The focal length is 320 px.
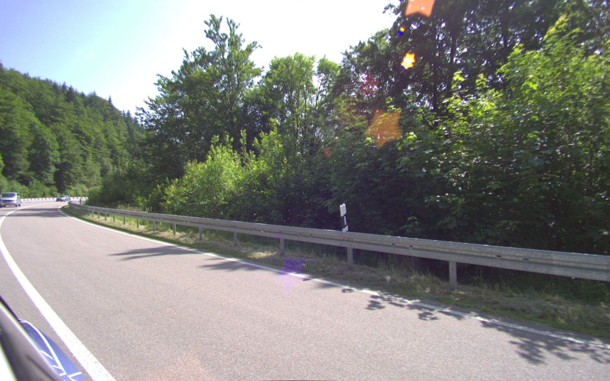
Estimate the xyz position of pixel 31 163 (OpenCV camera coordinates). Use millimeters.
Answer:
(-67599, -6497, 79873)

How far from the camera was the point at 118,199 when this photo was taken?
29908 millimetres

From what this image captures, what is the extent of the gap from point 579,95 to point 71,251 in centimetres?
1248

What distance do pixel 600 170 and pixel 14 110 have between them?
320 feet

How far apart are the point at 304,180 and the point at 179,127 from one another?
3336 cm

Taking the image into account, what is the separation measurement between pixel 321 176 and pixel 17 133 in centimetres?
8642

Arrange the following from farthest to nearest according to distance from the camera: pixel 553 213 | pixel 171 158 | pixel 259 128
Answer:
pixel 171 158
pixel 259 128
pixel 553 213

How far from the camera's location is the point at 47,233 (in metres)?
13.1

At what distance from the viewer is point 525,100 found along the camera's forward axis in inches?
288

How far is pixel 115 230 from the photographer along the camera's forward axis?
1477 cm

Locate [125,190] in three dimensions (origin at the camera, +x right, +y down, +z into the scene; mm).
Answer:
(-16536, 141, 30061)

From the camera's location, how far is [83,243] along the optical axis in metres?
10.4

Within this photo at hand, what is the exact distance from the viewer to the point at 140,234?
12902 mm

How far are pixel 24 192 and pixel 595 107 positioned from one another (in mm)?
91073

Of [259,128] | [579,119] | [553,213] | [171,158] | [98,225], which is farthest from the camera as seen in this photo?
[171,158]

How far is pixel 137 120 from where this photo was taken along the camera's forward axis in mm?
40404

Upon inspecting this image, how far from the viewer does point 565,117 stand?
21.0 feet

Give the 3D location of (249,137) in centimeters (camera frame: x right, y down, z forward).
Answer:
(-519, -521, 3260)

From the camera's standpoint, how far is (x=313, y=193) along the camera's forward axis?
1147 centimetres

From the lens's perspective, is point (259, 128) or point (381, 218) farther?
point (259, 128)

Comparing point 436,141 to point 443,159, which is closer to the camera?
point 443,159

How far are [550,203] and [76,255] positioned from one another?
35.6 ft

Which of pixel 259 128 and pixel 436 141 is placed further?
pixel 259 128
